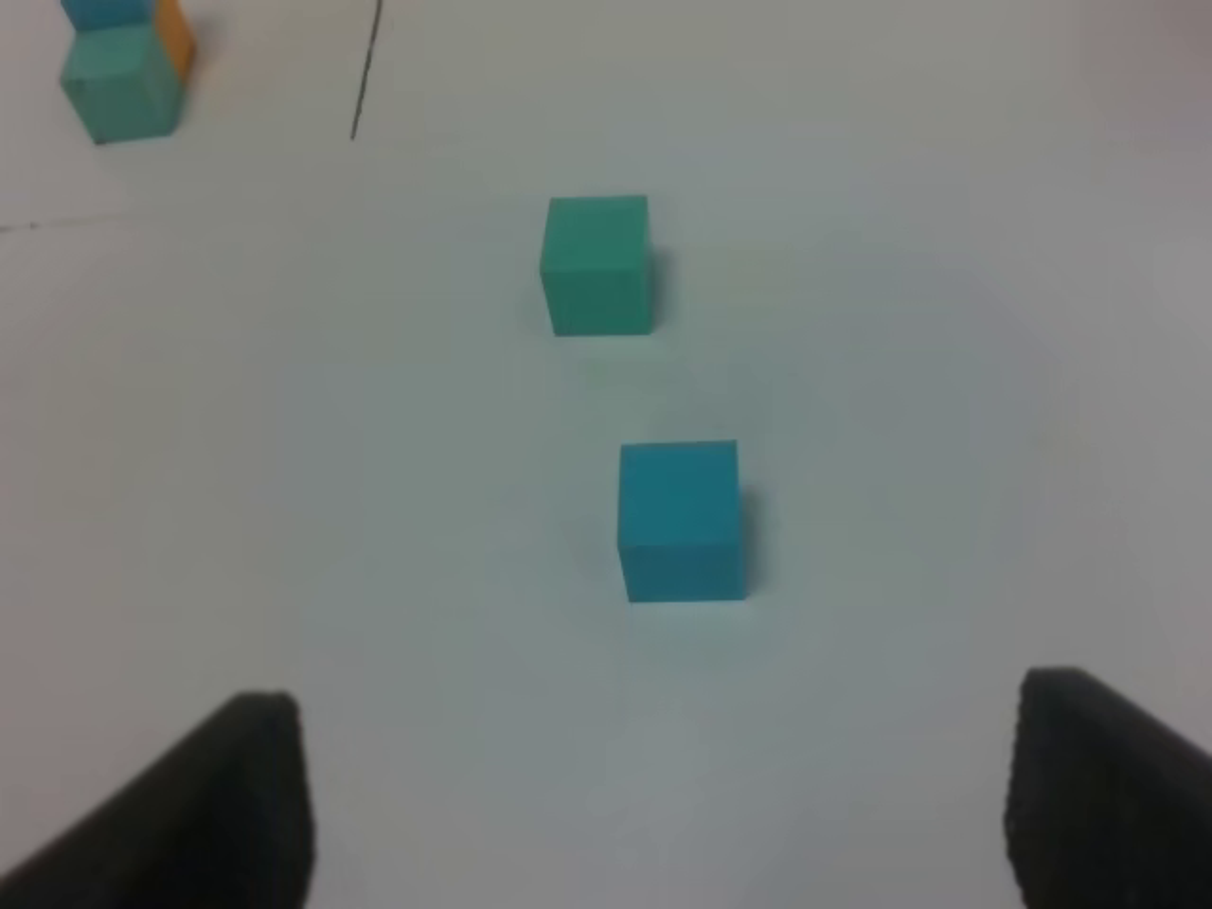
(1) Cropping away the upper part of the picture bit by bit, which of the loose teal-green cube located at (601, 266) or the loose blue cube located at (680, 521) is the last to remain?
Solution: The loose blue cube
(2) Cutting away the image from the top down, is the loose teal-green cube located at (601, 266) gone before the loose blue cube located at (680, 521)?
Solution: Yes
